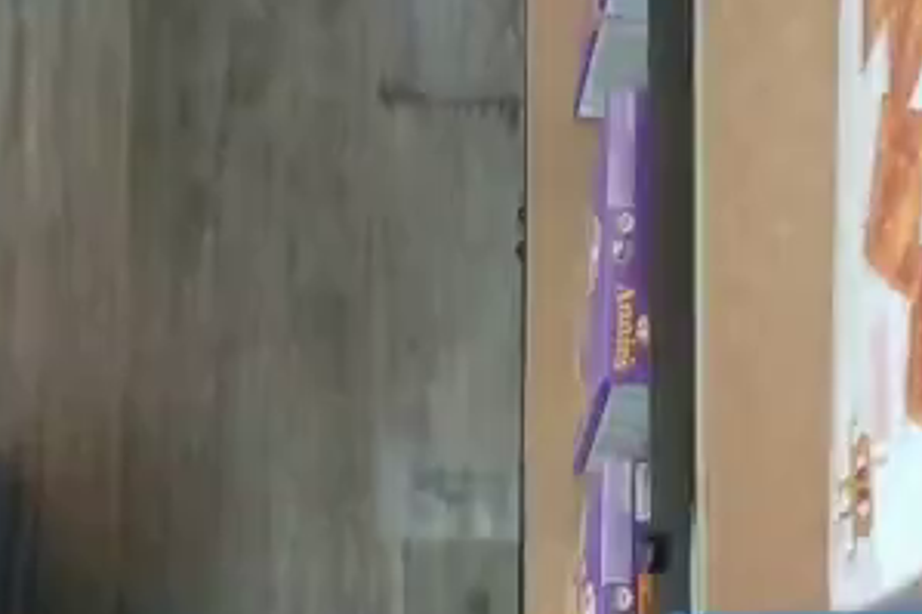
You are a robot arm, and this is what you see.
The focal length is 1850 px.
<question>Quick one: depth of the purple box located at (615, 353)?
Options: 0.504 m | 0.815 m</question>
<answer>0.815 m</answer>
